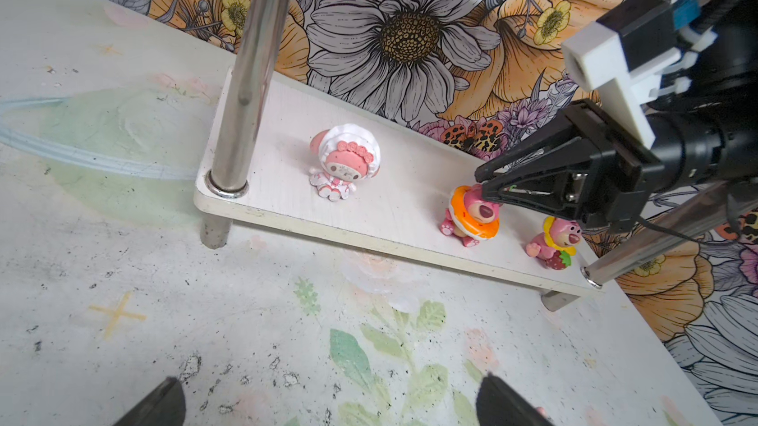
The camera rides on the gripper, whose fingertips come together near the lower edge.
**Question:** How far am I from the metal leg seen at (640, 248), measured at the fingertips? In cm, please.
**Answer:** 43.7 cm

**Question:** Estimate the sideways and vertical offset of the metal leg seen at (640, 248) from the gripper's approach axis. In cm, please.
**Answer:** right: 35.7 cm, down: 9.2 cm

